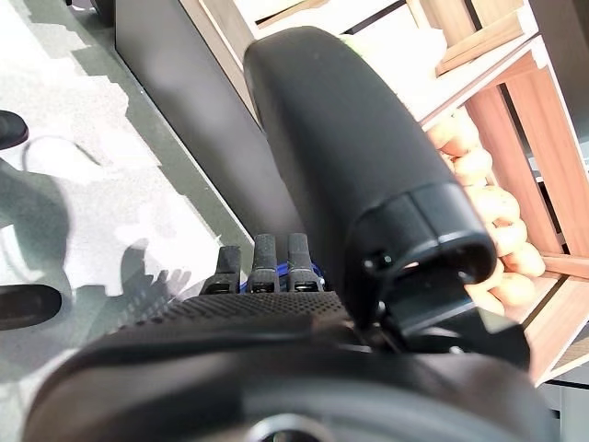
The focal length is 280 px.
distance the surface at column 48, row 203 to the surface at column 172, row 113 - 299 mm
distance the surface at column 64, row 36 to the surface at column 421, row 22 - 710 mm
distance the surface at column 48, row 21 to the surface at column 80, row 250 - 483 mm
